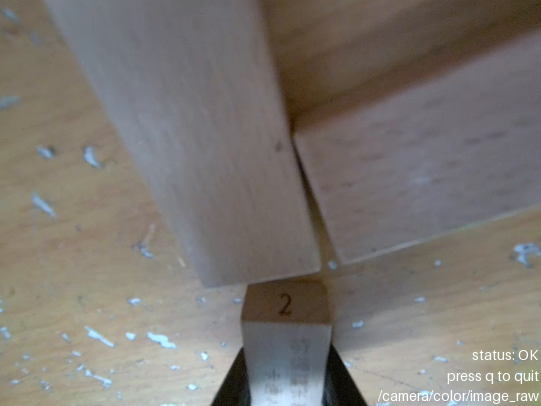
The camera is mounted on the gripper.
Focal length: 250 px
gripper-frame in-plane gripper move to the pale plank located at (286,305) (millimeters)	right: 2 and up: 36
